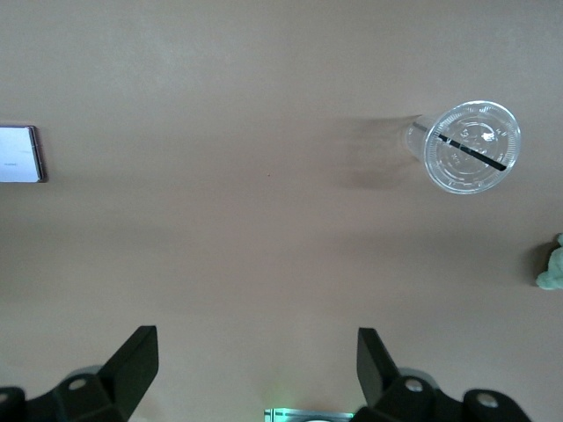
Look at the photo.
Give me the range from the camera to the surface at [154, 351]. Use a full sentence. From the lens, the surface at [154, 351] is about 14.6 cm away.
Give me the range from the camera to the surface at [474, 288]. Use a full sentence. From the lens, the surface at [474, 288] is about 56.5 cm away.
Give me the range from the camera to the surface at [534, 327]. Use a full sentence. From the lens, the surface at [534, 327] is about 58.2 cm away.
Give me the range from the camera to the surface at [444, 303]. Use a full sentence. From the lens, the surface at [444, 303] is about 57.7 cm away.
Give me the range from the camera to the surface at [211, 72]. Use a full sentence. From the lens, the surface at [211, 72] is about 47.9 cm away.
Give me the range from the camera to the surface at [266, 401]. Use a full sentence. From the lens, the surface at [266, 401] is about 66.3 cm away.
